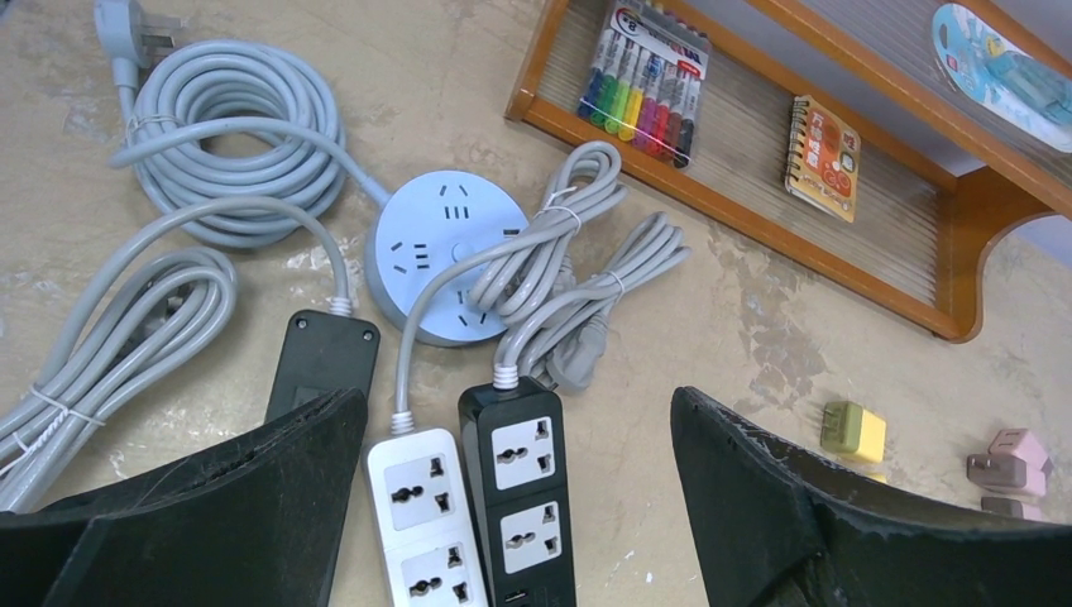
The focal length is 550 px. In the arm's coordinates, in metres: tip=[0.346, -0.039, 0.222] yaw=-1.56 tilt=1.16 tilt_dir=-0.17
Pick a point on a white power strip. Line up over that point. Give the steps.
White power strip: at (411, 462)
Where the gripper would land: (413, 435)
Offset right in the picture ≈ 0.001 m
Offset up in the picture ≈ -0.014 m
Picture right, in the arm's axes = (cos(yaw), sin(yaw)) = (cos(-1.56), sin(-1.56)) = (0.011, -1.000)
Picture up, in the arm's axes = (-sin(yaw), cos(yaw)) = (1.000, 0.011)
Move = offset right × picture right + offset up × picture up = 0.001 × (0.011, -1.000) + (-0.014) × (1.000, 0.011) = (-0.014, -0.001) m
New position = tip + move = (0.346, -0.039) + (-0.014, -0.001) = (0.332, -0.040) m
Distance to move = √((-0.014)² + (-0.001)²) = 0.014 m
Lined up already (within 0.02 m)? 0.014 < 0.02, so yes
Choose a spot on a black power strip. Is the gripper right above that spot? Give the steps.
Black power strip: at (511, 417)
Where the gripper would land: (413, 435)
Offset right in the picture ≈ 0.043 m
Offset up in the picture ≈ 0.008 m
Picture right, in the arm's axes = (cos(yaw), sin(yaw)) = (cos(-1.56), sin(-1.56)) = (0.011, -1.000)
Picture up, in the arm's axes = (-sin(yaw), cos(yaw)) = (1.000, 0.011)
Move = offset right × picture right + offset up × picture up = 0.043 × (0.011, -1.000) + 0.008 × (1.000, 0.011) = (0.008, -0.043) m
New position = tip + move = (0.346, -0.039) + (0.008, -0.043) = (0.354, -0.082) m
Distance to move = √(0.008² + (-0.043)²) = 0.044 m
Lined up (within 0.02 m)? 0.044 ≥ 0.02, so no
